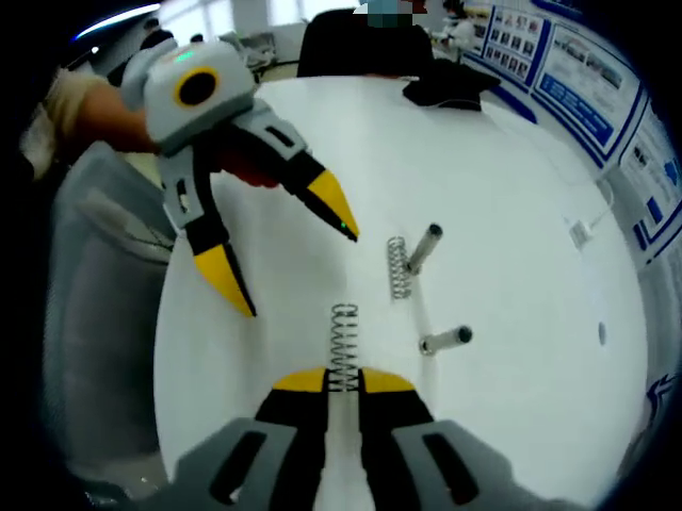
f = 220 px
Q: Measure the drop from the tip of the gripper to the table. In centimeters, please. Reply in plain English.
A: The drop is 3.4 centimeters.
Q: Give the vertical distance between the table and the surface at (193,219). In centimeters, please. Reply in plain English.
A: It's 8.0 centimeters up.
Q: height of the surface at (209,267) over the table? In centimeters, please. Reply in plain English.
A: It's 6.6 centimeters up.
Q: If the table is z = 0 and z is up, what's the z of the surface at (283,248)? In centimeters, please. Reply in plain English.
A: Its height is 0.0 centimeters.
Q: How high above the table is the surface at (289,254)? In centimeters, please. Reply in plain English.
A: It's 0.0 centimeters up.
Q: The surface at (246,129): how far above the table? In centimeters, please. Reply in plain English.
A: It's 10.1 centimeters up.
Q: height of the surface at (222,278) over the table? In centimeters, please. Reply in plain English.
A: Its height is 6.2 centimeters.
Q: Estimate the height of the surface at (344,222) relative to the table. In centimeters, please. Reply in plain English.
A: It's 5.9 centimeters up.
